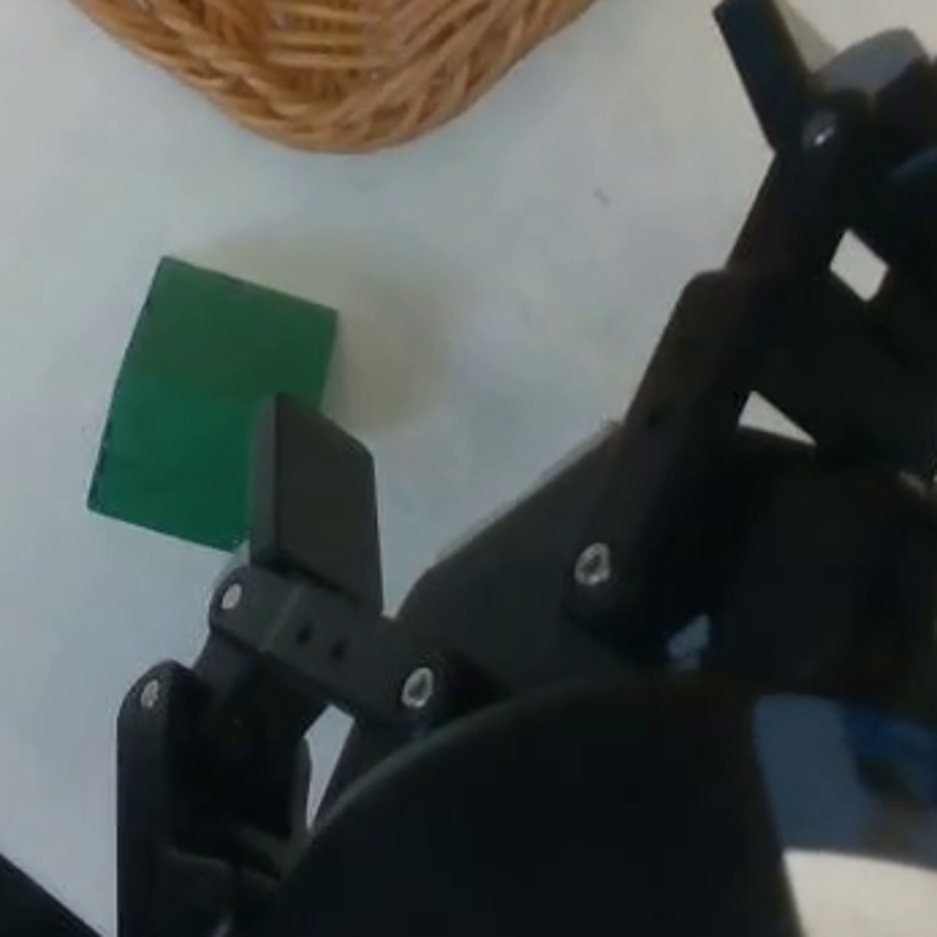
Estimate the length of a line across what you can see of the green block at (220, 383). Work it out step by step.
True size ≈ 6.8 cm
Opposite edges: (173, 536), (251, 285)
Apparent size = √((251 - 173)² + (536 - 285)²) = 263 px
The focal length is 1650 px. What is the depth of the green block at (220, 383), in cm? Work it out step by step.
Depth = focal length × true size / apparent size = 1650 × 6.8 / 263 = 42.7 cm
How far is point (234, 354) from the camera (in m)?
0.407
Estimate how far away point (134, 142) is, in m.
0.410
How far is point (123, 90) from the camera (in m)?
0.402
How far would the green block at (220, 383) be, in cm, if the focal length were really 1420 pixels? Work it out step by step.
Depth = focal length × true size / apparent size = 1420 × 6.8 / 263 = 36.7 cm
